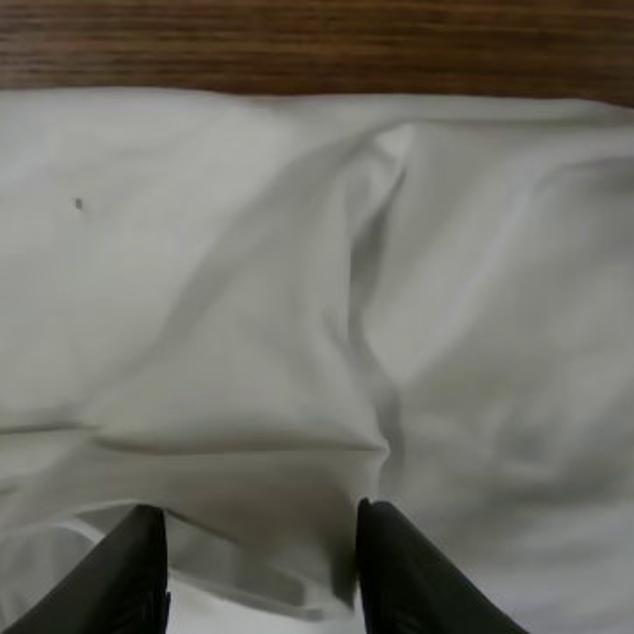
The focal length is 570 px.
Query: gripper axis vs the white cloth at (243,265): inside 16 millimeters?
Result: No
Query: Is the white cloth at (243,265) still farther away than 30 millimeters along the line the tool tip is pointing?
Result: Yes
